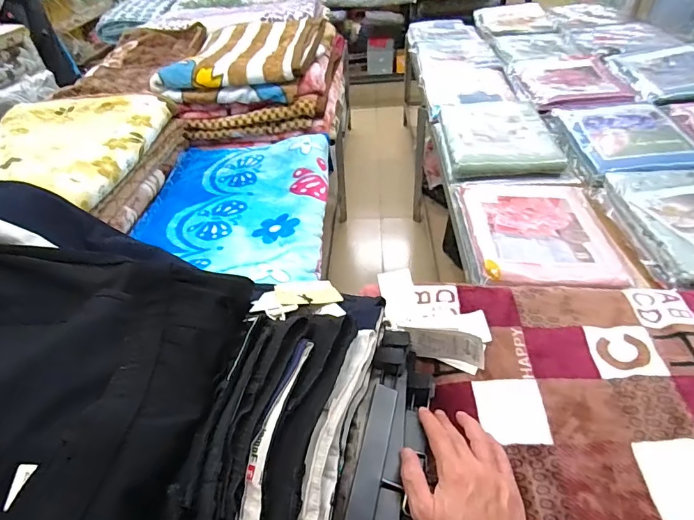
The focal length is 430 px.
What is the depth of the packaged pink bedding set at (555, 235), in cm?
95.8
